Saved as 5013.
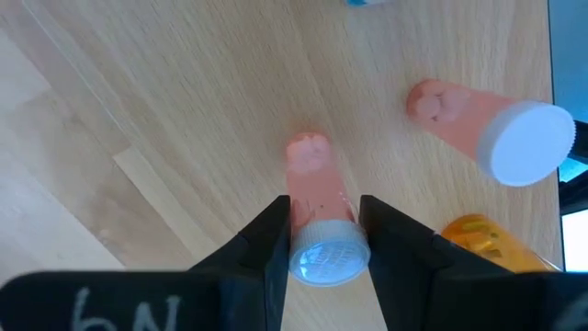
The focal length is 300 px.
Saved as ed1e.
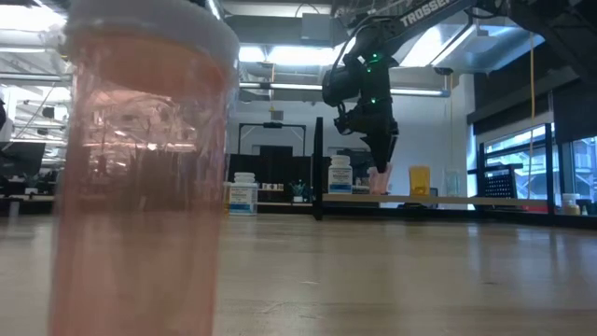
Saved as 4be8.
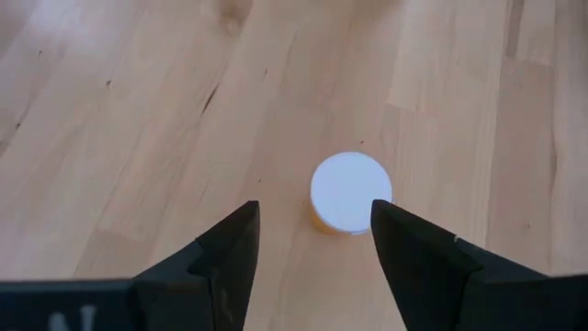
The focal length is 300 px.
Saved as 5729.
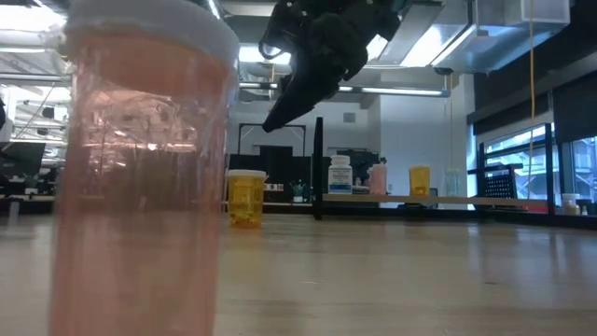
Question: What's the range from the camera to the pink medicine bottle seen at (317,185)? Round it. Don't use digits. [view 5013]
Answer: eleven centimetres

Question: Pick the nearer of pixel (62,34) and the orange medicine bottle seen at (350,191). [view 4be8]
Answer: the orange medicine bottle seen at (350,191)

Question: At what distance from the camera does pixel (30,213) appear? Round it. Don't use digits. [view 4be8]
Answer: twenty-two centimetres

